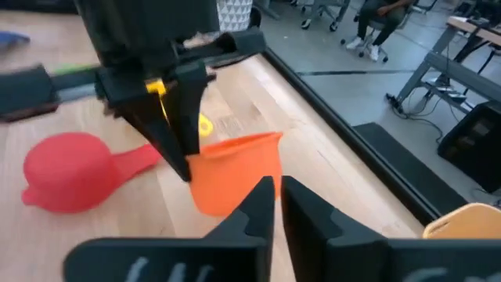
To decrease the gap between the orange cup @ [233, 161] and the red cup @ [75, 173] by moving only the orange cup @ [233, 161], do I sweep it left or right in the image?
Left.
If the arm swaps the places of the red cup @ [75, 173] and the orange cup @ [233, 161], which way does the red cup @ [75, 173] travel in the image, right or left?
Right.
